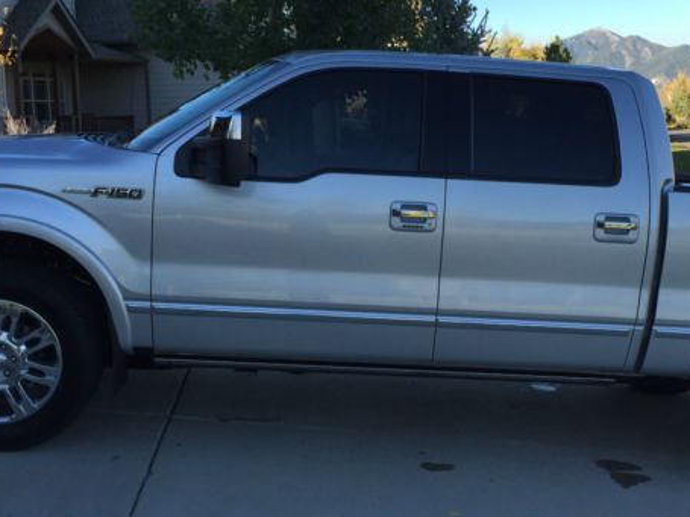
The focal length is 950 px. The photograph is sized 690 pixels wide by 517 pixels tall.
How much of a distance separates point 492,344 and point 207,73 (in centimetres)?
945

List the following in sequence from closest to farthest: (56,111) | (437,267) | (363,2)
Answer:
(437,267) < (363,2) < (56,111)

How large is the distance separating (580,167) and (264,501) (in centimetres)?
216

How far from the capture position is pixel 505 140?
4615 millimetres

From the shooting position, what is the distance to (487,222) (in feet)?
14.6

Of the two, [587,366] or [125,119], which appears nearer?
[587,366]

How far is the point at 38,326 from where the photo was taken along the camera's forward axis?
4687 millimetres

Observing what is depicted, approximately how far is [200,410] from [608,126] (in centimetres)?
278

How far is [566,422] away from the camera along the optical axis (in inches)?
218

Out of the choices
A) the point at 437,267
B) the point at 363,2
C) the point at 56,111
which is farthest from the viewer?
the point at 56,111

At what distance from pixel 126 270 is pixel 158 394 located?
1442 millimetres

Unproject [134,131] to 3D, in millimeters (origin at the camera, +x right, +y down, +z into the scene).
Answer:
(-1171, -712, 5399)

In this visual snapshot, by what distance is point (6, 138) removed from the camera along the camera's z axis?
4.97 meters

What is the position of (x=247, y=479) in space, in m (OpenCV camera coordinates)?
(-0.45, 1.04, 4.53)

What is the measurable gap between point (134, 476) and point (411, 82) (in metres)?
2.31

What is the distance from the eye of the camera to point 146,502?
4.26 m

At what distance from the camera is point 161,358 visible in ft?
15.7

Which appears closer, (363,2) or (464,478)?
(464,478)

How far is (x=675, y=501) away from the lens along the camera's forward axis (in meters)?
4.40

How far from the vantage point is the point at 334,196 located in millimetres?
4475

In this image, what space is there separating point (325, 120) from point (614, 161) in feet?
4.68

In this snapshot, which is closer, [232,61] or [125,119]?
[232,61]

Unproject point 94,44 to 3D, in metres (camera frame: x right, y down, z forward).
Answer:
(-6.81, -5.86, 26.50)
